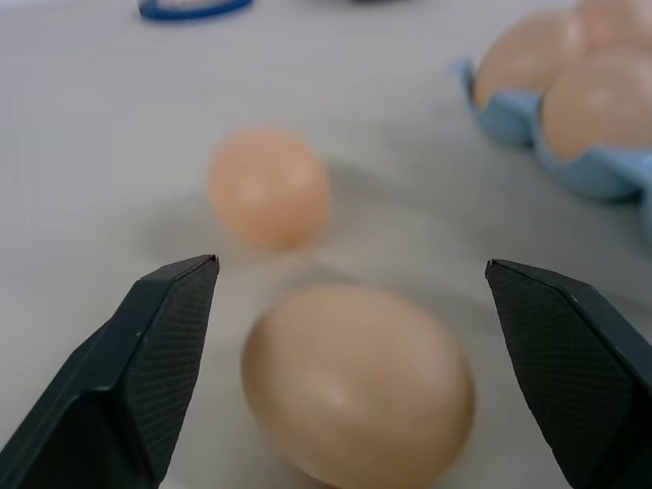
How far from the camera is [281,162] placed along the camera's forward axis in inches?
5.28

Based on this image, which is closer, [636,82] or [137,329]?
[137,329]

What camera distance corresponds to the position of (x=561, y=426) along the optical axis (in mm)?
71

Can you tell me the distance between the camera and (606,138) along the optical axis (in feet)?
0.42

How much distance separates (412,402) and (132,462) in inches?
1.94

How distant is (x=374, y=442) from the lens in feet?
0.24

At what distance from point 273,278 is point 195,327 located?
0.06m

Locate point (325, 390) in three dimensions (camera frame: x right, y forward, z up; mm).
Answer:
(0, 78, -28)

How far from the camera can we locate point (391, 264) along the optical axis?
5.61 inches

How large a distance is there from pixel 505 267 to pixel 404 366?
1.38 inches

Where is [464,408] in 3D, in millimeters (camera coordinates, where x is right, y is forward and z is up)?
(28, 82, -33)

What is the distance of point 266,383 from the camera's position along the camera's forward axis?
0.275 ft

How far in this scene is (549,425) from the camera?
7.4cm

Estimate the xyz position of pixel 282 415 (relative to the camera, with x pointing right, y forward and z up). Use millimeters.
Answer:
(-8, 80, -34)

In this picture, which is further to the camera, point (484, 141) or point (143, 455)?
point (484, 141)

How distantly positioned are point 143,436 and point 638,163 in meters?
0.14

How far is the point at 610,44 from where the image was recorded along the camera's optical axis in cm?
16.2

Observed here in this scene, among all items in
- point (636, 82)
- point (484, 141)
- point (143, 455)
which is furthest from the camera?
point (484, 141)

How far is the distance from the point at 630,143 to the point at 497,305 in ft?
0.26

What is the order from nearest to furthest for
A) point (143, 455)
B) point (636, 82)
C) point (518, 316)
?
point (143, 455) → point (518, 316) → point (636, 82)

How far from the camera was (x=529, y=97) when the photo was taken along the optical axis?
15.4 cm

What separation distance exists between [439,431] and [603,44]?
173 millimetres

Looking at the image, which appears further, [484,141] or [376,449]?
[484,141]
